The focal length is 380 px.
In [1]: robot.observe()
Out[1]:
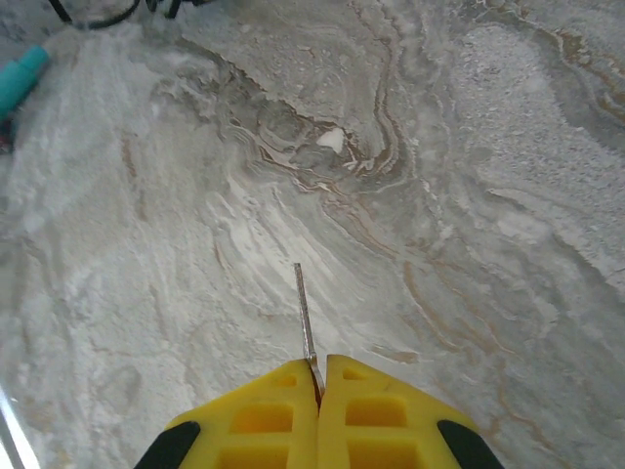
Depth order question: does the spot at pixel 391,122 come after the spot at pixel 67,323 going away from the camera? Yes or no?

No.

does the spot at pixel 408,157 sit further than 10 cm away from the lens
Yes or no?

Yes.

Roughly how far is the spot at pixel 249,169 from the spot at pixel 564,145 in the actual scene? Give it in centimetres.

20.1 cm.

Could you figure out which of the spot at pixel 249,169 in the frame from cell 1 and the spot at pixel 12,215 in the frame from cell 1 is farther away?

The spot at pixel 12,215 in the frame from cell 1.

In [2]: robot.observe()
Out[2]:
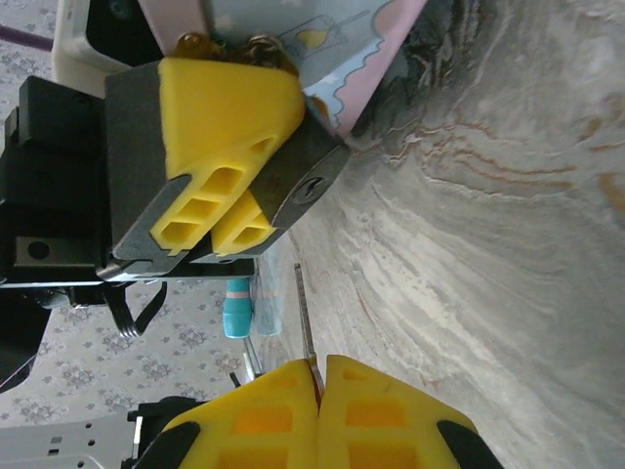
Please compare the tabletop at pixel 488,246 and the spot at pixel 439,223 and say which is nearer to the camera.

The tabletop at pixel 488,246.

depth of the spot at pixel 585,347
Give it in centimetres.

8.1 cm.

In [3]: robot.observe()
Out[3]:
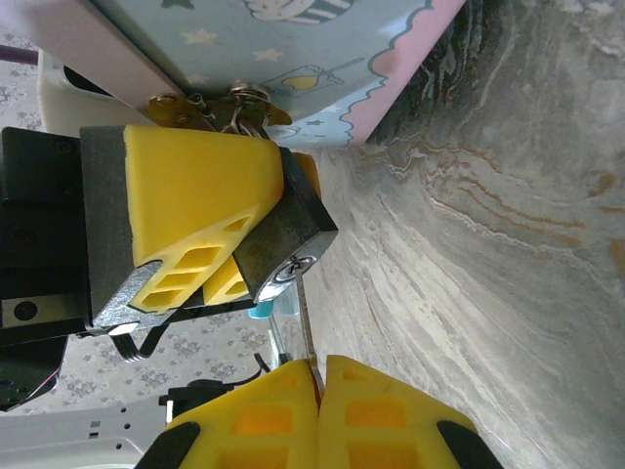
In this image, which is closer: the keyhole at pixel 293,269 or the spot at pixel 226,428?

The spot at pixel 226,428.

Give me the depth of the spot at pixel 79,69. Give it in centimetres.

7.7 cm.

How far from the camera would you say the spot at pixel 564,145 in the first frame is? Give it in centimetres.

20.4 cm.

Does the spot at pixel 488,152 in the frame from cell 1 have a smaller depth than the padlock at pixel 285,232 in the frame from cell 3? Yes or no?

No.

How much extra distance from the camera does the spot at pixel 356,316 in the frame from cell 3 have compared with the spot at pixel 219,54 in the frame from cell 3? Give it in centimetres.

13.6 cm.

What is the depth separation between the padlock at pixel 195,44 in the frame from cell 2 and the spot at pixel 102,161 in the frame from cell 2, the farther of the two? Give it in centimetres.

2.0 cm.

